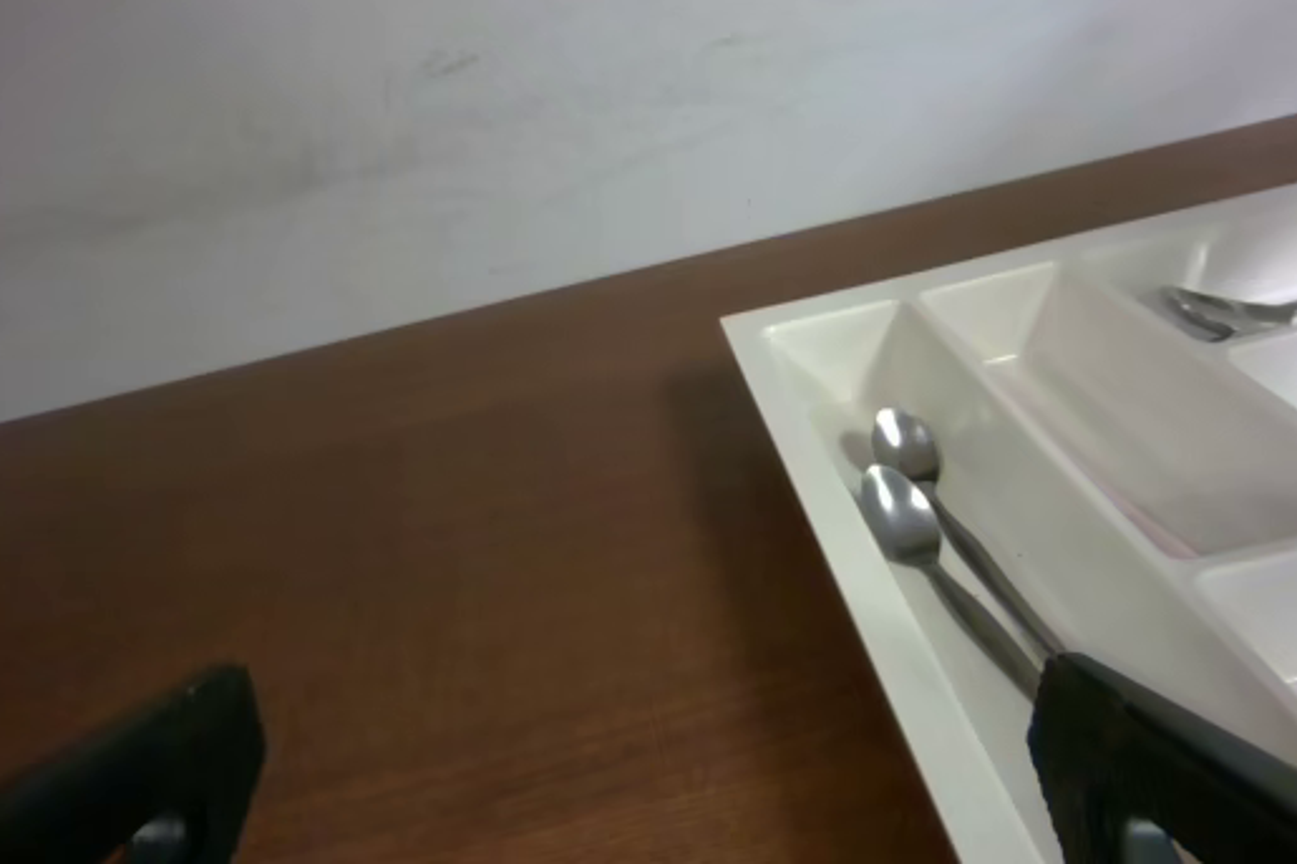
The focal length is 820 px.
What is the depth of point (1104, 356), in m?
0.380
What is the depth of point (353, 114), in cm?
54.7
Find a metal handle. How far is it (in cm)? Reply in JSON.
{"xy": [970, 550], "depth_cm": 32.4}
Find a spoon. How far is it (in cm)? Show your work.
Pixel: (897, 512)
Endpoints: (867, 468), (1002, 672)
Size in the image = sqrt((1002 - 867)^2 + (672 - 468)^2) = 245 px
Physical size: about 9.4 cm
Distance from the camera = focal length * physical size / size in the image = 820 * 9.4 / 245 = 31.5 cm
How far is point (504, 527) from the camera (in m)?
0.397
